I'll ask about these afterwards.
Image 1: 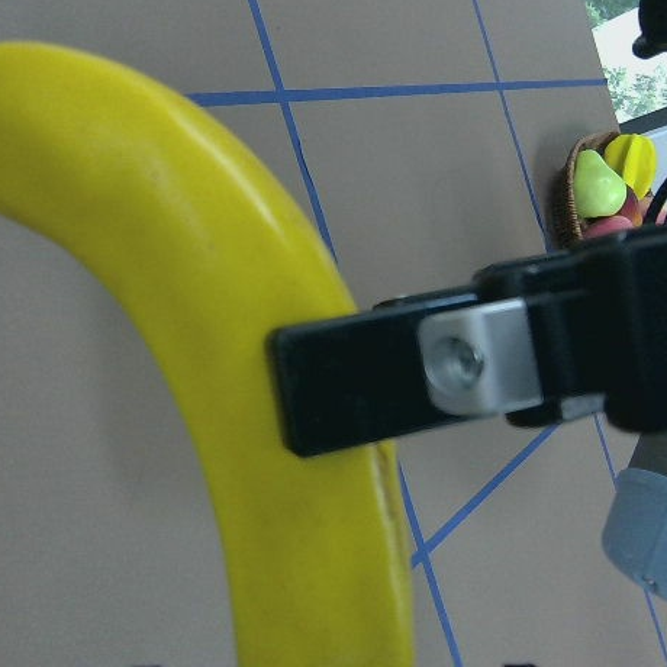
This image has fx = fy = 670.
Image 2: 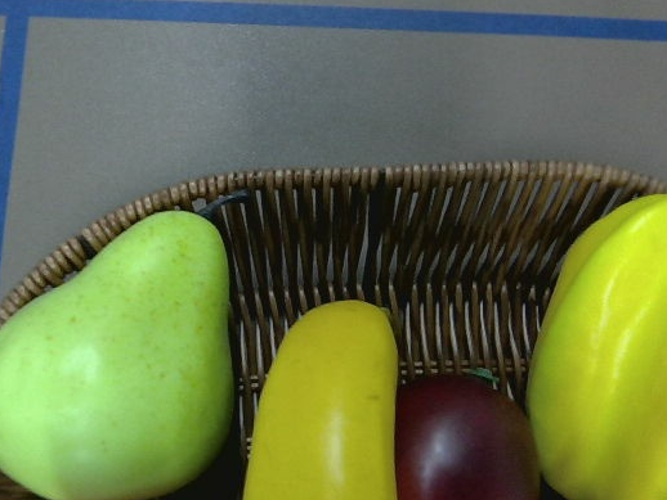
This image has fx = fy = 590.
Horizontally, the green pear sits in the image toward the left.
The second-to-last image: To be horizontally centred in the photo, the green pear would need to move left.
